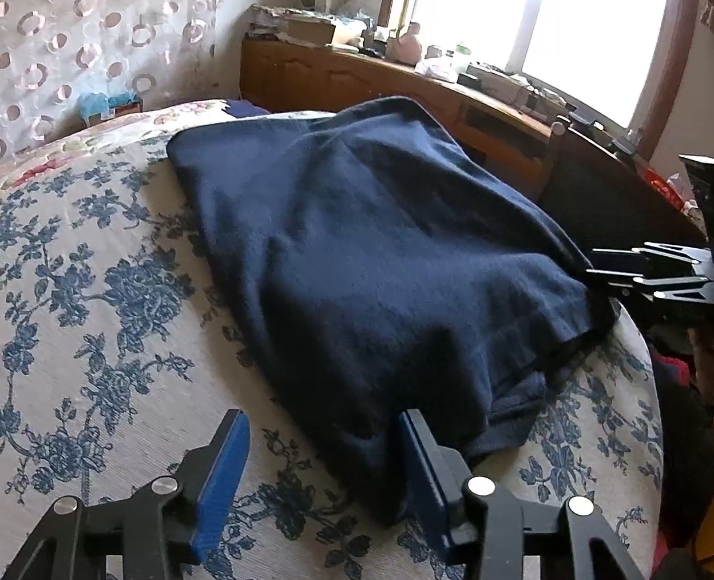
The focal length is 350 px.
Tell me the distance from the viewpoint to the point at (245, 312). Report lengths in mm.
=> 154 mm
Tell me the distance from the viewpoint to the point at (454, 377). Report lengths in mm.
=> 130 mm
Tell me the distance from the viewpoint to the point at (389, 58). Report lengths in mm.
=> 1484 mm
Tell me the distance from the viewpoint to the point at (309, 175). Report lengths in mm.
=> 233 mm
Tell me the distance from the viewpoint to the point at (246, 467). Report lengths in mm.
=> 112 mm
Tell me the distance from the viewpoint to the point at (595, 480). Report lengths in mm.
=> 134 mm
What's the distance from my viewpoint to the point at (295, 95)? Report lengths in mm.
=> 1649 mm
